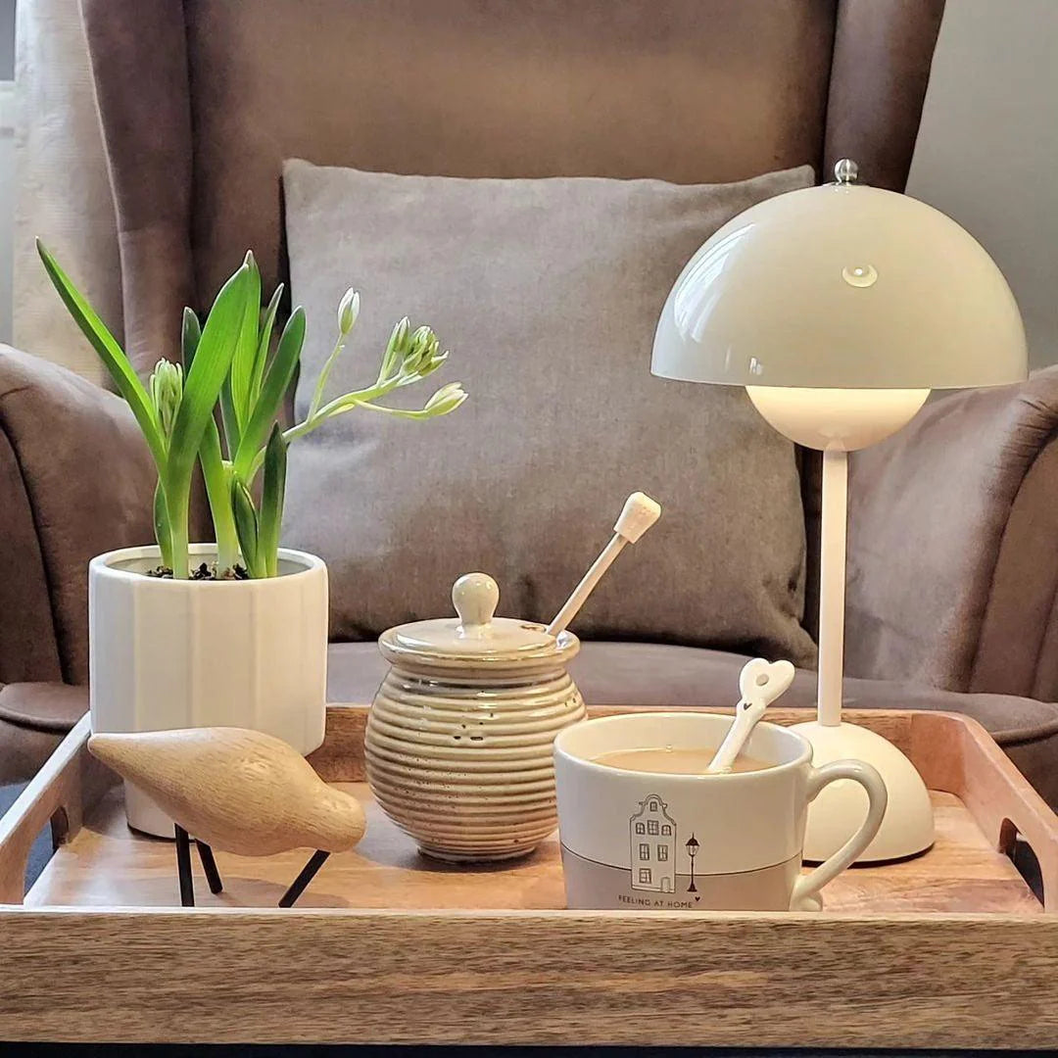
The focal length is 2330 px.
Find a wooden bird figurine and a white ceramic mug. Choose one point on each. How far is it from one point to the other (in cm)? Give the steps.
Wooden bird figurine: at (234, 797), depth ≈ 94.0 cm
White ceramic mug: at (695, 820), depth ≈ 92.3 cm
Difference across the image ≈ 18.5 cm
Depth difference = 94.0 − 92.3 = 1.7 cm
Distance = √(difference across the image² + depth difference²) = √(18.5² + 1.7²) = 18.6 cm
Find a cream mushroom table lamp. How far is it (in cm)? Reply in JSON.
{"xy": [842, 392], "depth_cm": 109.7}
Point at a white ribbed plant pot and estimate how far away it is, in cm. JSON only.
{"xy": [207, 653], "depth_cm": 104.6}
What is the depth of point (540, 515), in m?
1.51
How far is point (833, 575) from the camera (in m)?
1.12
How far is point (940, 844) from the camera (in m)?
1.10
